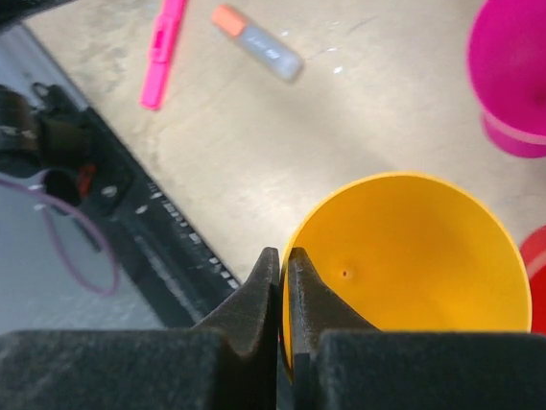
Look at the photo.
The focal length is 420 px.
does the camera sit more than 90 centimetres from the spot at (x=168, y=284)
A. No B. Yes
A
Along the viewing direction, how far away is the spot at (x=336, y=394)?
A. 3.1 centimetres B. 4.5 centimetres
A
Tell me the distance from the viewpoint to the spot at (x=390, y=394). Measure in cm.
3.0 centimetres
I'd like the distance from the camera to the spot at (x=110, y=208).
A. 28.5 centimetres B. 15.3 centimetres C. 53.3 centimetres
C
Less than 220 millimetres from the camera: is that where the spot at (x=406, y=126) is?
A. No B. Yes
A
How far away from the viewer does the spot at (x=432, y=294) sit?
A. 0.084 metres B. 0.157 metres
B
